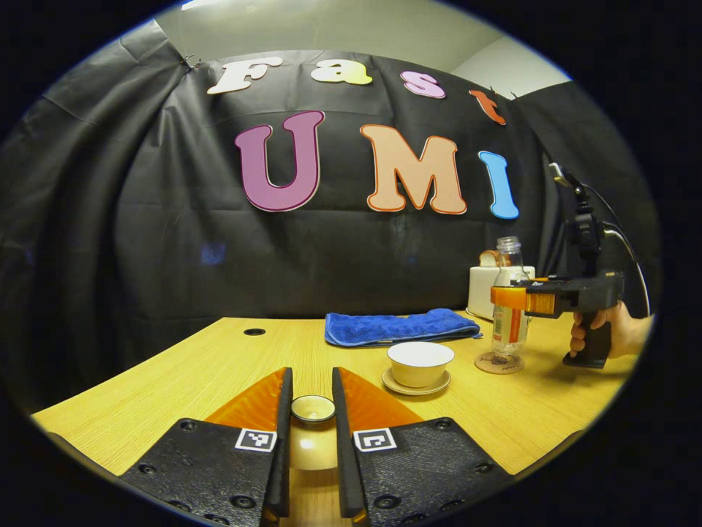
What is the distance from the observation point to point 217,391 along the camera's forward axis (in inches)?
8.24

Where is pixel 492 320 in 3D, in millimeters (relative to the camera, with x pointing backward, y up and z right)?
(-546, -172, 395)

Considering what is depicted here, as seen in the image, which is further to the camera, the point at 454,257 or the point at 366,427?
the point at 454,257

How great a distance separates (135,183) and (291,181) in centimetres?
43.9

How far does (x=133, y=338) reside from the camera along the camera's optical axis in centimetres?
38.8

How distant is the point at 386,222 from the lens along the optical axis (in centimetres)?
61.4

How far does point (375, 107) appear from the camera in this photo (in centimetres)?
58.3

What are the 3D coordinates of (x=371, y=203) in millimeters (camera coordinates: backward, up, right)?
(-570, 167, 52)

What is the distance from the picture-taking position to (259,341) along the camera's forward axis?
17.01 inches

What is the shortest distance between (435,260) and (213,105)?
900 millimetres

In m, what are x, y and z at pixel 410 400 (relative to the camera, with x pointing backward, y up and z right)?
(-0.224, -0.176, 0.075)

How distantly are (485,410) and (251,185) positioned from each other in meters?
0.705

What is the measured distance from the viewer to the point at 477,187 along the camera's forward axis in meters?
0.651

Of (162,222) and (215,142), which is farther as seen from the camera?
(215,142)

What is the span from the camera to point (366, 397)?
10.4cm

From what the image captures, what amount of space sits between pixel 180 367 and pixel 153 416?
14.4 cm

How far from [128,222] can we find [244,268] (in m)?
0.365

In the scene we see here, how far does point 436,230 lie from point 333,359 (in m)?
0.482

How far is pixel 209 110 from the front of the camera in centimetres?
50.5

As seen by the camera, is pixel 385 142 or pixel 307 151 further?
pixel 385 142

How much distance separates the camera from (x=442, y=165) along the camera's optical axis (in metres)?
0.615
